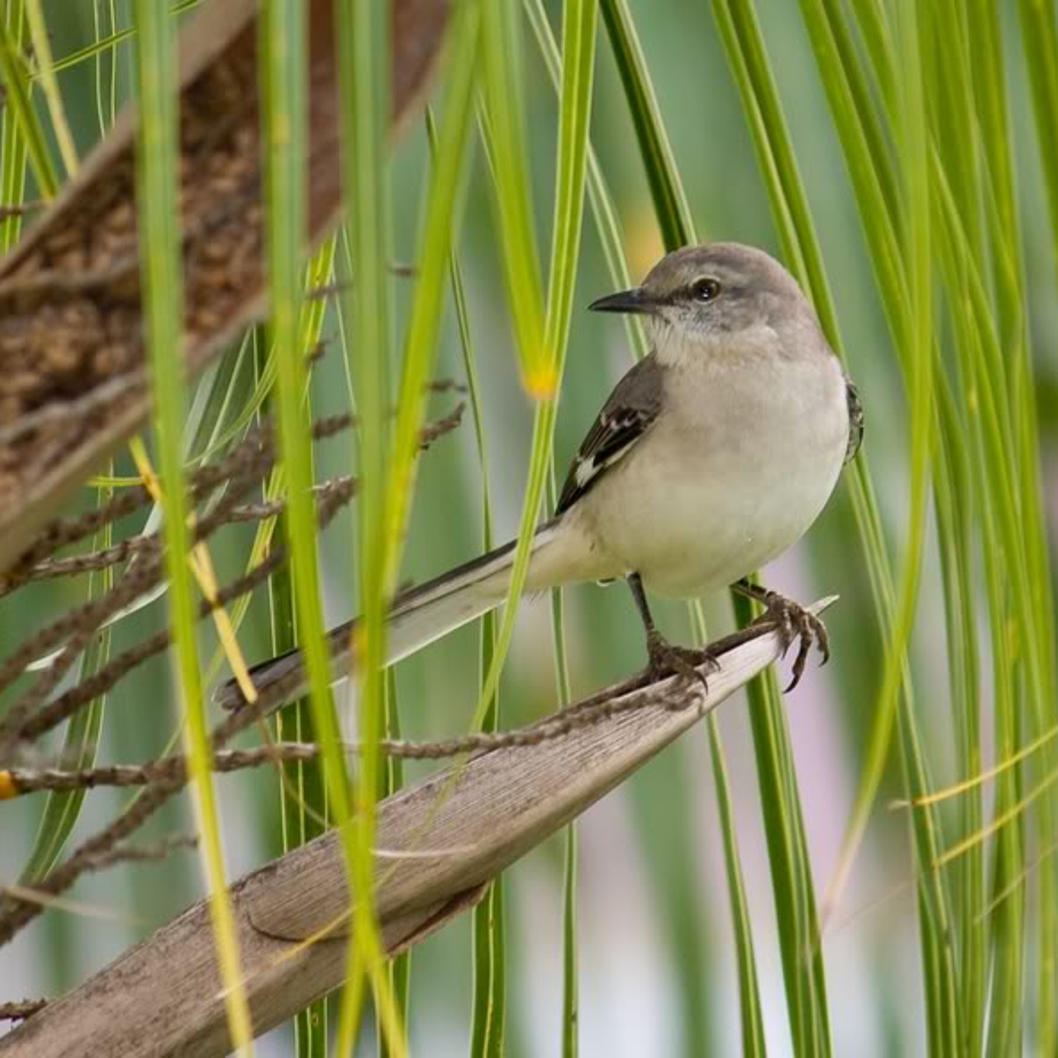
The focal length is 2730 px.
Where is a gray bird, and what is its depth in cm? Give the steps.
Pixel: (672, 469)
Opposite edges: (222, 705), (822, 340)
Size in the image = √((822 - 222)² + (705 - 340)²) = 702 px
True size ≈ 16.5 cm
Depth = focal length × true size / size in the image = 2730 × 16.5 / 702 = 64.2 cm
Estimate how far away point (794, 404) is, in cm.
63.1
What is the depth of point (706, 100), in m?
0.50
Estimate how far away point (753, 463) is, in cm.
62.9
